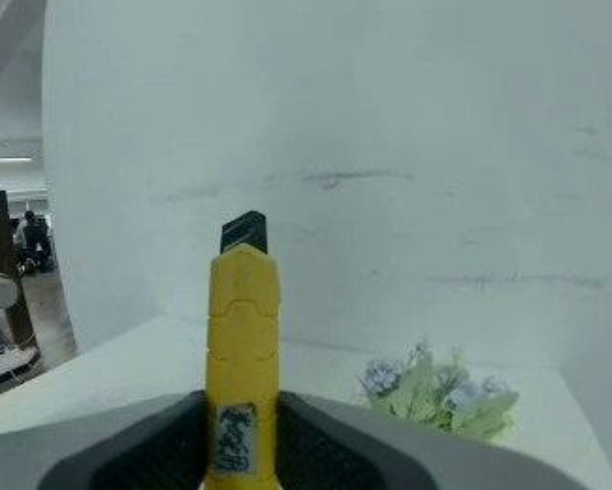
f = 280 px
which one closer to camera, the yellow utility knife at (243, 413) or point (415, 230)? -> The yellow utility knife at (243, 413).
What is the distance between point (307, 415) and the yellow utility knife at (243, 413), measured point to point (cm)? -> 2.6 cm.
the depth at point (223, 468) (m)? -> 0.088 m.
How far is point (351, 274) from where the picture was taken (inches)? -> 18.3 in.
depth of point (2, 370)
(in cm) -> 112.6 cm.
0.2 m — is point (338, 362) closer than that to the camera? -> No.
